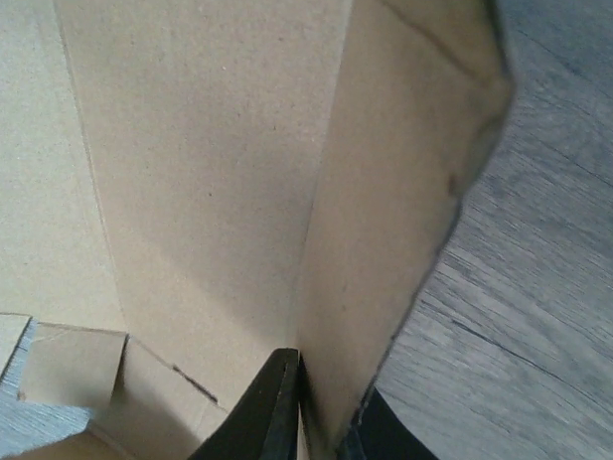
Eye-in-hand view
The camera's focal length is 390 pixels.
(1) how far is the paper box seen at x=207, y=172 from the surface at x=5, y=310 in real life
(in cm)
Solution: It's about 12.3 centimetres.
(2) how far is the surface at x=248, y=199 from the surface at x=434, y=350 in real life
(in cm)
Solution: It's about 13.4 centimetres.
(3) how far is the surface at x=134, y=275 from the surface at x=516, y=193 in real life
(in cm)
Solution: It's about 20.9 centimetres.
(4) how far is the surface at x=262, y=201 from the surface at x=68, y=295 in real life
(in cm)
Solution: It's about 11.2 centimetres.
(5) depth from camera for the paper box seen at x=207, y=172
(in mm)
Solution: Roughly 176 millimetres from the viewpoint.
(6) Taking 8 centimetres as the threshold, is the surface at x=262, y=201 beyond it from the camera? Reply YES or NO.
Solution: YES.
